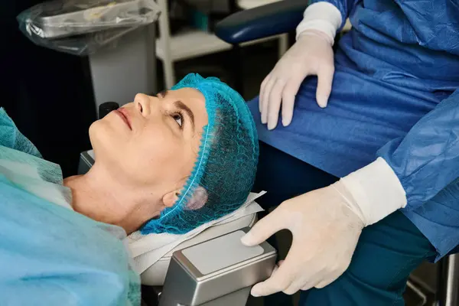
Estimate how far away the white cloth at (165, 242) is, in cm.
97.2
